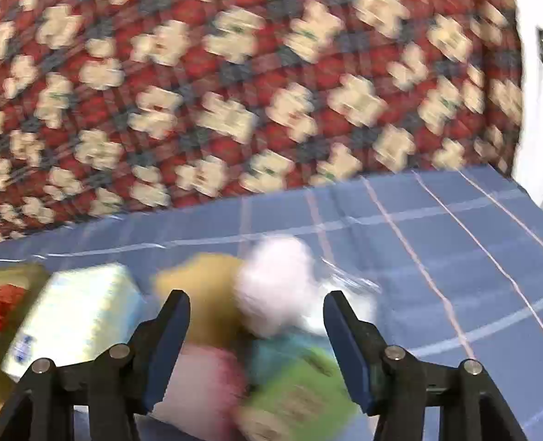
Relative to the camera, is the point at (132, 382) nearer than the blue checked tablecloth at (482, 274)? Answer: yes
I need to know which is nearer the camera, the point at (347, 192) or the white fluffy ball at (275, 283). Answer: white fluffy ball at (275, 283)
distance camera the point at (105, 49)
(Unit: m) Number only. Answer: 0.273
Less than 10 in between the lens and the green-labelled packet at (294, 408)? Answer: yes
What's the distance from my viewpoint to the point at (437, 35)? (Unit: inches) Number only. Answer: 11.8
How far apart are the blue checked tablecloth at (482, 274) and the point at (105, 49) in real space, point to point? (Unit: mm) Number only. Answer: 506
